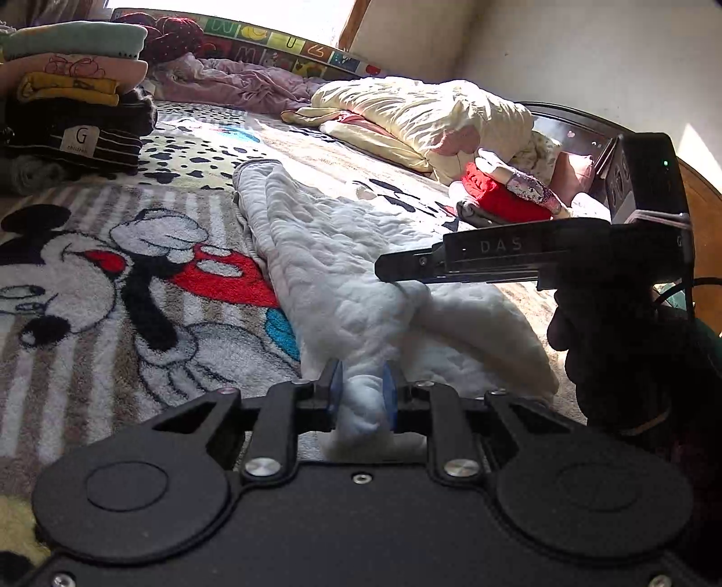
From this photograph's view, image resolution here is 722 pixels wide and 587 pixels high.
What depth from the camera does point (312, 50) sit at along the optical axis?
1384 mm

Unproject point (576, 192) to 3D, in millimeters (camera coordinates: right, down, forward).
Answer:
(776, -355, 1002)

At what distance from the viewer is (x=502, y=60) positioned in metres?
1.45

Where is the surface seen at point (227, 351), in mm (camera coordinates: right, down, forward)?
(-70, 31, 162)

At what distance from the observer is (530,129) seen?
1.04 metres

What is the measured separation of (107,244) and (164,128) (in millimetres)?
510

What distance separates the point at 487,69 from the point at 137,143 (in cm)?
193.7

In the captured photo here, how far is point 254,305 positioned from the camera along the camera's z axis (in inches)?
7.93

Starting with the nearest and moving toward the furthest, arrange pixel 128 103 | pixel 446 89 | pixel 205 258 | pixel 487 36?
pixel 205 258
pixel 128 103
pixel 446 89
pixel 487 36

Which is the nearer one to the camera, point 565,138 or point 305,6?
point 565,138

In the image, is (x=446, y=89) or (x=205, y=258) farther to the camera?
(x=446, y=89)

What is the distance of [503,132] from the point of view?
3.204ft

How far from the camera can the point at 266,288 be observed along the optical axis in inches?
8.70

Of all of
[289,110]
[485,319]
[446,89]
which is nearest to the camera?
[485,319]

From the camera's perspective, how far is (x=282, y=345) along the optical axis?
182 mm

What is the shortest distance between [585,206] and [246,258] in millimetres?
731

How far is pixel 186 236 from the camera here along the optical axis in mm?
237

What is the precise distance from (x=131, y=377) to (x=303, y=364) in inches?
3.36

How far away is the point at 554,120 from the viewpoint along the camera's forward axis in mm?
1185

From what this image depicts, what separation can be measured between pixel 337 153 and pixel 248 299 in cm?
68.3

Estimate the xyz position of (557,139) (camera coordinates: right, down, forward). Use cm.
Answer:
(83.6, -64.7, 116.2)

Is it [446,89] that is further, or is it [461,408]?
[446,89]

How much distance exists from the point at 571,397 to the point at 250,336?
10.20 inches
